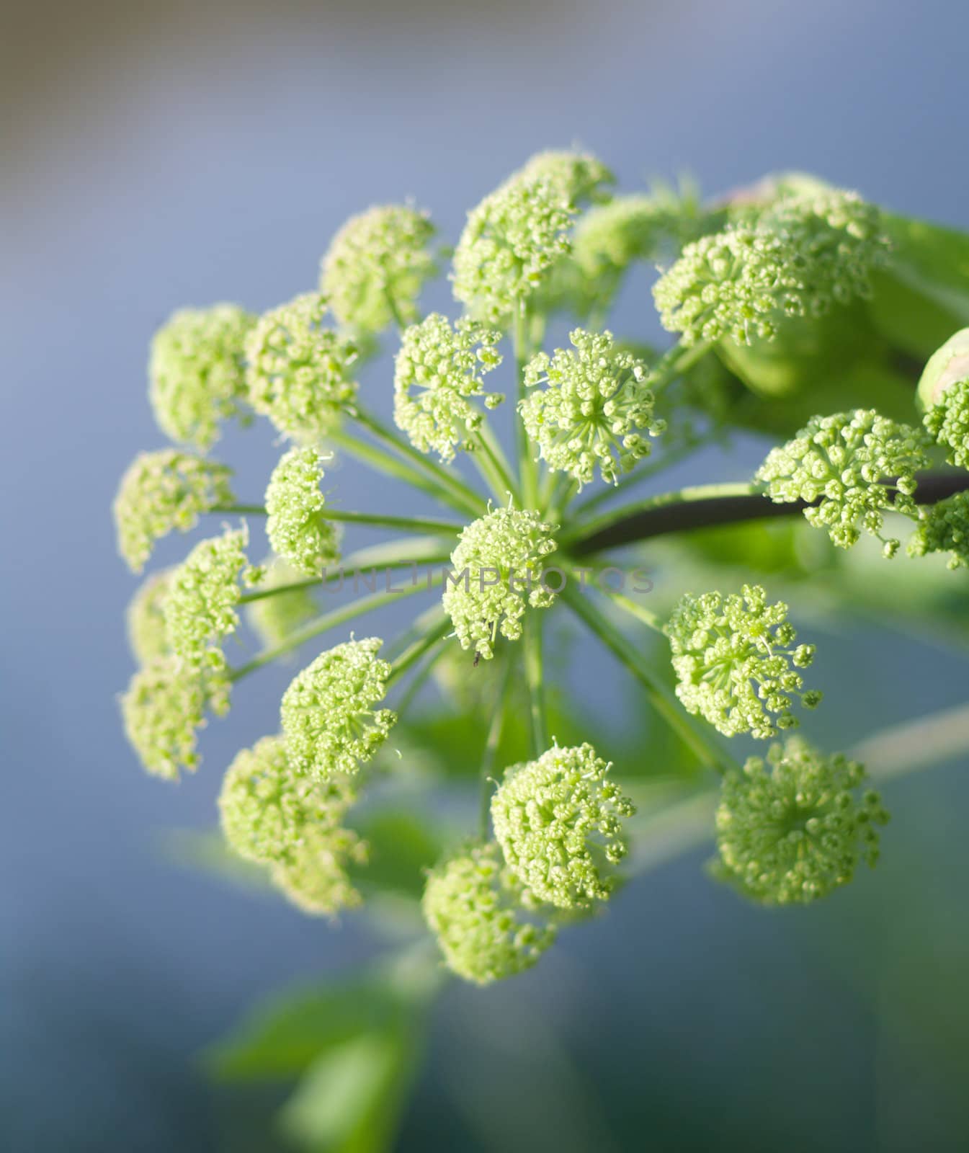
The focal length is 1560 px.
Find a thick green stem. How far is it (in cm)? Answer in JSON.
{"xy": [649, 682], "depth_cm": 20.4}
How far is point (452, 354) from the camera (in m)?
0.190
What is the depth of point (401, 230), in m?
0.221
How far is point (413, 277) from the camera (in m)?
0.224
